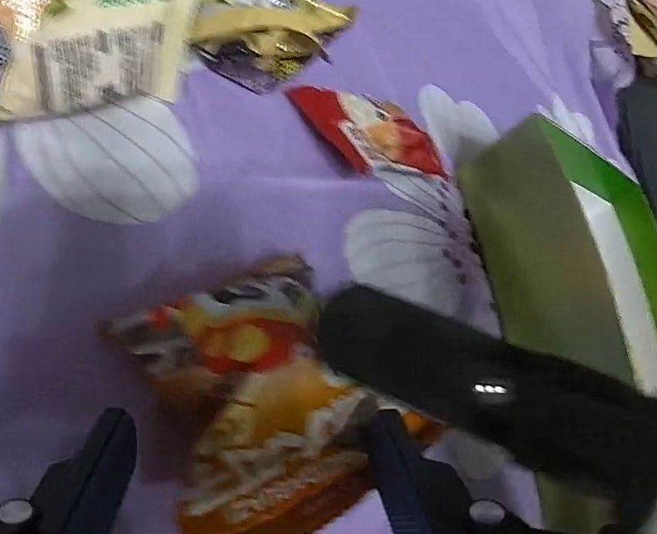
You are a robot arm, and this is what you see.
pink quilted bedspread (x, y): pink quilted bedspread not visible
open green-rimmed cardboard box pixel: (x=570, y=257)
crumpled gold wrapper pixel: (x=267, y=27)
